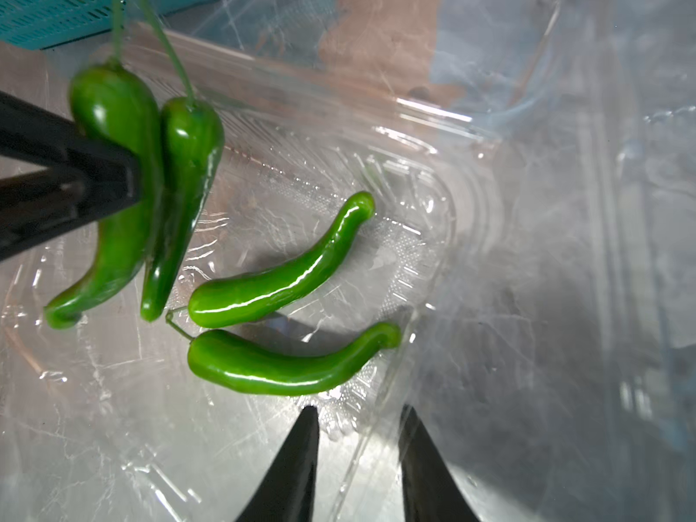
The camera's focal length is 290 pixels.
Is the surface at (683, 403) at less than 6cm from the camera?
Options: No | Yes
No
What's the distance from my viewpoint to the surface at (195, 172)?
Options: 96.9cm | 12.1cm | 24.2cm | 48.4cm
12.1cm
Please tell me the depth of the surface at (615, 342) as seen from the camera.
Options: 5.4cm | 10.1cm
10.1cm
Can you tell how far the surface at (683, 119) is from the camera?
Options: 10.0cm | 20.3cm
10.0cm
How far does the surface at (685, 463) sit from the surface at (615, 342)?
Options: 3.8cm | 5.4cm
3.8cm
